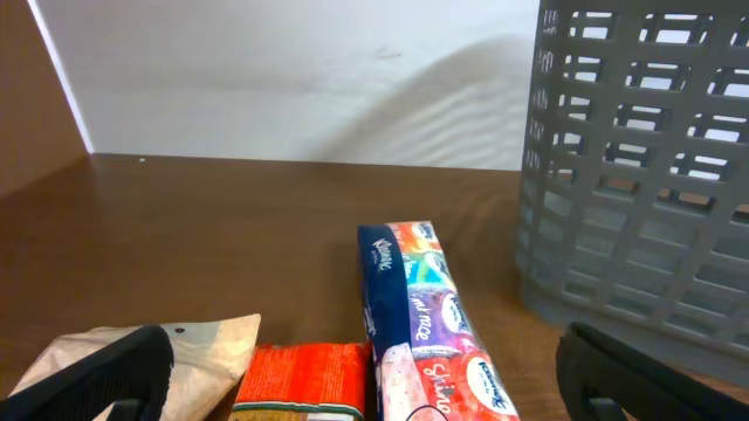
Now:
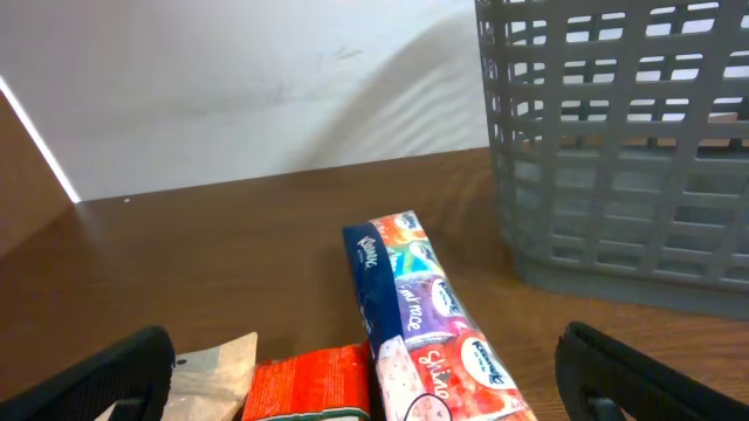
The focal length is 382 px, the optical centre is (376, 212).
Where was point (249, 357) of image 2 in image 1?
[249, 338]
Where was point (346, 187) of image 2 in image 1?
[362, 186]
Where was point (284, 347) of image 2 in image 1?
[284, 333]
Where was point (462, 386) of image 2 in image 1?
[465, 404]
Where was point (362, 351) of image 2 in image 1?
[363, 351]
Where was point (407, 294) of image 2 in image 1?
[418, 303]
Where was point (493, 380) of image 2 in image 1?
[495, 404]
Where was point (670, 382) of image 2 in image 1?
on the gripper
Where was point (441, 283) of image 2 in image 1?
[453, 298]
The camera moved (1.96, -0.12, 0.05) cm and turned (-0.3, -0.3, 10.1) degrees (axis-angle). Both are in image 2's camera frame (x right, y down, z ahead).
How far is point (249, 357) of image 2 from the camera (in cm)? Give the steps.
In image 1: (249, 338)
Lens distortion: small
Corrected for the turn = (249, 338) rotated by (0.3, 0.3, -10.1) degrees = (275, 356)
Disparity in x = 275 − 249 = 26 px
Pixels from centre = 275 − 376 = -101 px
Depth = (focal length × move right − pixels from centre × move ahead) / disparity = (382 × 1.96 − (-101) × 0.05) / 26 = (748.72 − (-5.05)) / 26 = 753.77 / 26 = 29.0 cm
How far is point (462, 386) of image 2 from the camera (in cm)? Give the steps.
In image 1: (465, 404)
Lens distortion: small
Corrected for the turn = (465, 404) rotated by (0.3, 0.3, -10.1) degrees = (499, 383)
Disparity in x = 499 − 462 = 37 px
Pixels from centre = 499 − 376 = 123 px
Depth = (focal length × move right − pixels from centre × move ahead) / disparity = (382 × 1.96 − 123 × 0.05) / 37 = (748.72 − 6.15) / 37 = 742.57 / 37 = 20.1 cm
